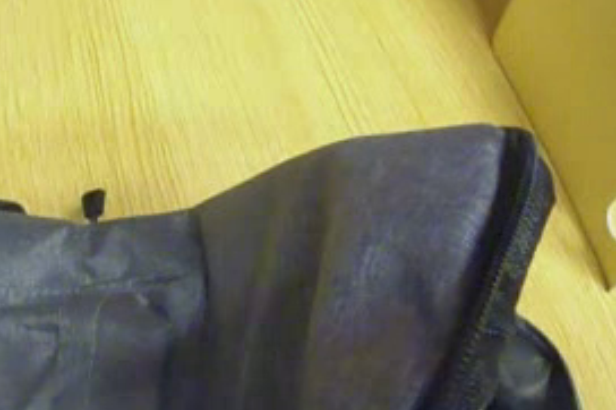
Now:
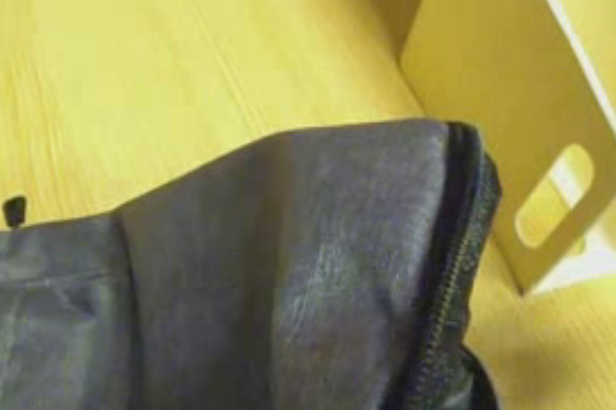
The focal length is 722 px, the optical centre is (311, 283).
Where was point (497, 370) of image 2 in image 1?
[575, 363]
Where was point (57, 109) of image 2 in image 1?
[141, 76]
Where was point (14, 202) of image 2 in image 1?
[94, 192]
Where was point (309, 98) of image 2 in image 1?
[399, 74]
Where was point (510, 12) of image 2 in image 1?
out of view
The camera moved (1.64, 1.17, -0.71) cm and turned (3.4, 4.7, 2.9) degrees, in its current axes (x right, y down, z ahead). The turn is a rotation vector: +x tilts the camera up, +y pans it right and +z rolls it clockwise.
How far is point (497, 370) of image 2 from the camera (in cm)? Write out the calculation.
In image 1: (575, 363)
Lens distortion: too large to triangulate
Depth ≈ 40.3 cm
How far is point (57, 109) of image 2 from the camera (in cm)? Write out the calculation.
In image 1: (141, 76)
Lens distortion: too large to triangulate
Depth ≈ 43.0 cm
